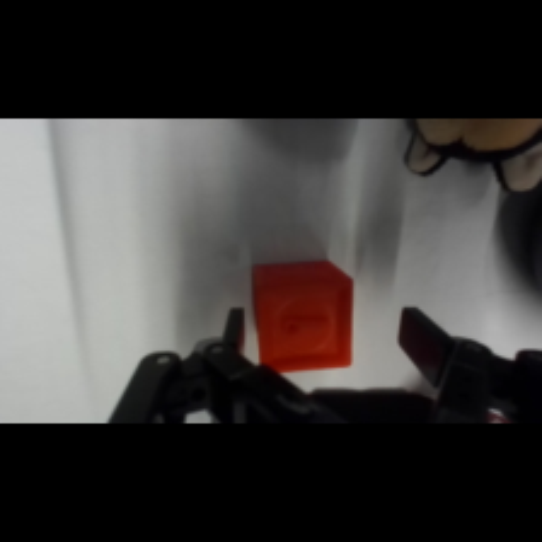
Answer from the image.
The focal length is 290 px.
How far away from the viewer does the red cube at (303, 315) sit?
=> 16.4 cm.
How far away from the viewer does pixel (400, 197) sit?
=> 20.0 cm.
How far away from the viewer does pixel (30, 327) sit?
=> 21.0 cm.
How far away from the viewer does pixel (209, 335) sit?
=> 21.8 cm.
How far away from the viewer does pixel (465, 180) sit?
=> 19.9 cm.
